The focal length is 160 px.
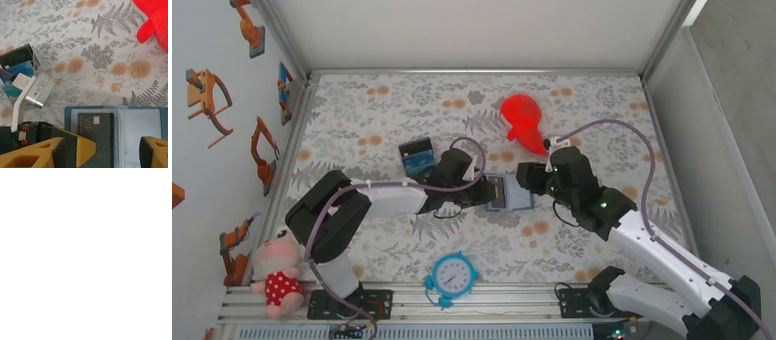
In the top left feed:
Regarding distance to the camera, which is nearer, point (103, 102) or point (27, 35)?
point (103, 102)

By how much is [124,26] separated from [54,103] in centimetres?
22.9

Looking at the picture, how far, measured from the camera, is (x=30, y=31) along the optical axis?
1.694ft

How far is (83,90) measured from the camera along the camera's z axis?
0.338 metres

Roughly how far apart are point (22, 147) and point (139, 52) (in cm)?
25.5

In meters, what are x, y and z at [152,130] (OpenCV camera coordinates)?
(0.090, 0.062, 0.204)

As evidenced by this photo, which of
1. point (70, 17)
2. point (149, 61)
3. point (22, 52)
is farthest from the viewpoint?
point (70, 17)

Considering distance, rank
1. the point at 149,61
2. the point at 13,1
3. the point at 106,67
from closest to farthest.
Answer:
1. the point at 149,61
2. the point at 106,67
3. the point at 13,1

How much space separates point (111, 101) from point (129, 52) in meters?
0.107

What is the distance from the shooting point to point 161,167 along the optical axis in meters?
0.059

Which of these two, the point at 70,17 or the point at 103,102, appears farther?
the point at 70,17

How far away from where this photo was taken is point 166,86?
26.2 centimetres

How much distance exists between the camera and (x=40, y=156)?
0.071m

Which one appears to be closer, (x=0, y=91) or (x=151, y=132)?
(x=151, y=132)

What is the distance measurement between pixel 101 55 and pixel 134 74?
3.52 inches

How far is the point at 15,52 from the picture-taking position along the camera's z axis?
1.237 ft

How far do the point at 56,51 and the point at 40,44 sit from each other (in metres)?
0.071

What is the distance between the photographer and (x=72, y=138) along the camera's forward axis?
7.60 inches

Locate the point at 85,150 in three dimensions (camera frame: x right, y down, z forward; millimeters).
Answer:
(2, 83, 203)

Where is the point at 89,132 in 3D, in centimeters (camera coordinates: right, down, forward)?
(0.8, 6.8, 22.8)

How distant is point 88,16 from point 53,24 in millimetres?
112

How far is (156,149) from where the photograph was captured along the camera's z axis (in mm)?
70

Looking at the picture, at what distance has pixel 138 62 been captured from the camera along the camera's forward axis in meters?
0.303
